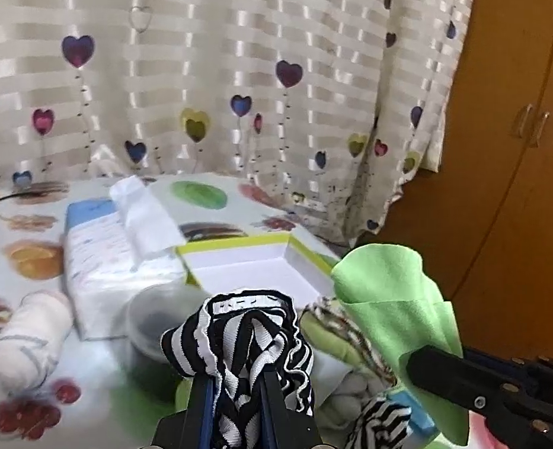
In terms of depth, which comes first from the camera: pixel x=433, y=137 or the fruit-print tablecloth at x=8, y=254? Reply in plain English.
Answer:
The fruit-print tablecloth at x=8, y=254 is closer to the camera.
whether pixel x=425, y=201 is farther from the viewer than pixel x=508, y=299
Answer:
yes
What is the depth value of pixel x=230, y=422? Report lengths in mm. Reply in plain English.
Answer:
About 96mm.
